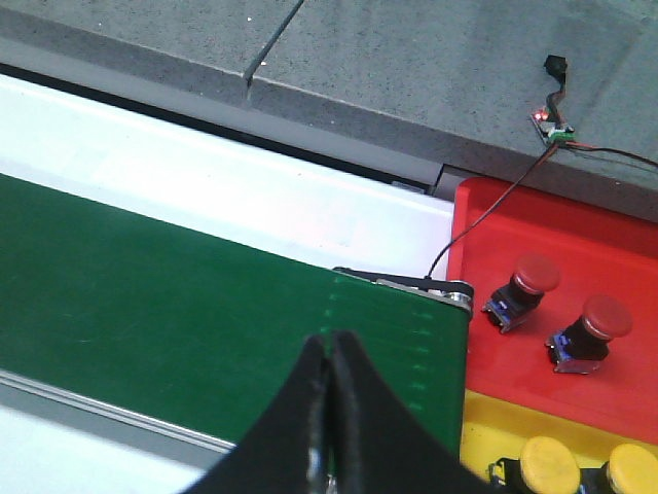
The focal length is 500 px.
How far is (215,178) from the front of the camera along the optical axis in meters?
0.55

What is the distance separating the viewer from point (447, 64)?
0.59 metres

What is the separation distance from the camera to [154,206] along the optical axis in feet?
1.70

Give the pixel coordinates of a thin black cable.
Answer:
[487, 212]

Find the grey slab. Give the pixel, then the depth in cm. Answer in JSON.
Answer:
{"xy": [411, 72], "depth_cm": 56.4}

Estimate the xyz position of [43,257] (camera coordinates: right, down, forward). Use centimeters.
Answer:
(-20.7, 1.7, 37.4)

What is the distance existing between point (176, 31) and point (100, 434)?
406 mm

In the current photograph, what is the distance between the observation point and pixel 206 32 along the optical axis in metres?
0.56

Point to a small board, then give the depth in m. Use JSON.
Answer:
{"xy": [550, 126], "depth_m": 0.513}

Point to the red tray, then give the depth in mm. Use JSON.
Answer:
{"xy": [607, 232], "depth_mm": 544}

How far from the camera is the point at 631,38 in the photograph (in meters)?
0.71

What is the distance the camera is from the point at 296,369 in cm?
9.6

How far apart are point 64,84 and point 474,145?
47.7 cm

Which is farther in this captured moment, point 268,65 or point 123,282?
point 268,65

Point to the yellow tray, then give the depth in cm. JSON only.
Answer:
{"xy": [478, 427], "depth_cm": 40.7}

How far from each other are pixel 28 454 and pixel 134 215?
0.18 metres

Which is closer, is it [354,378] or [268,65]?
[354,378]

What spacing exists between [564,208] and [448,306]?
0.23m

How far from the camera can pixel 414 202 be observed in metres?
0.57

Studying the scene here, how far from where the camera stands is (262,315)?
0.37 metres

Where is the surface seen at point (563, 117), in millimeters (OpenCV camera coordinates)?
(255, -125, 546)
